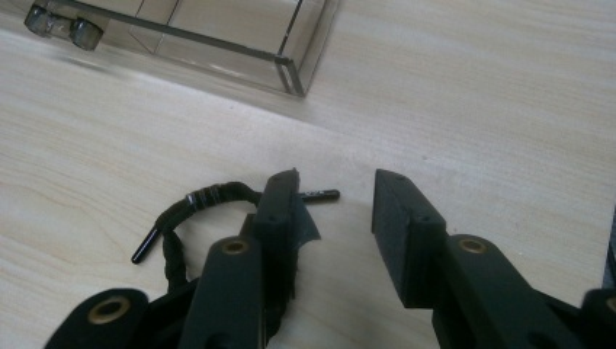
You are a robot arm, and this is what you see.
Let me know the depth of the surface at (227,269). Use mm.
About 63 mm.

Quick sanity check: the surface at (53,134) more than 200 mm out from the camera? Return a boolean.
false

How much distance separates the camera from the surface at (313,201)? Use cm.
The camera is 13.1 cm from the surface at (313,201).

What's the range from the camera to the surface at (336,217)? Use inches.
Roughly 5.1 in from the viewpoint.

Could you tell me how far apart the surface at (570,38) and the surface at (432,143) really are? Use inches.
roughly 3.2 in

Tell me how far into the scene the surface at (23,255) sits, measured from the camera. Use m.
That's 0.132 m.

